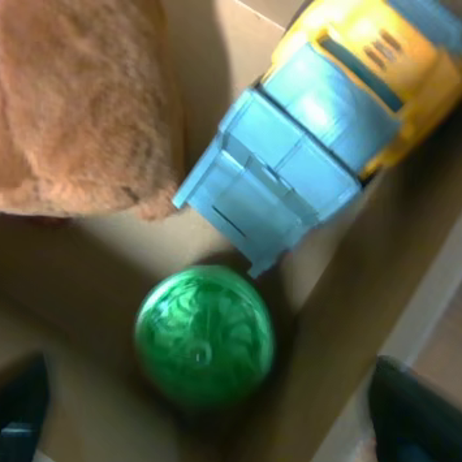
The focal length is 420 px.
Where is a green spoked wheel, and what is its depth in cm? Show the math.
Position in the image: (204, 345)
Opposite edges: (174, 276), (236, 400)
Apparent size = sqrt((236 - 174)^2 + (400 - 276)^2) = 139 px
Actual size ≈ 5.0 cm
Depth = focal length * actual size / apparent size = 420 * 5.0 / 139 = 15.1 cm
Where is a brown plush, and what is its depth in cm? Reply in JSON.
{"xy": [57, 102], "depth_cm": 12.5}
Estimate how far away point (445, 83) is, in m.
0.121
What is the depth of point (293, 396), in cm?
14.3
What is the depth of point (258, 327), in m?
0.153
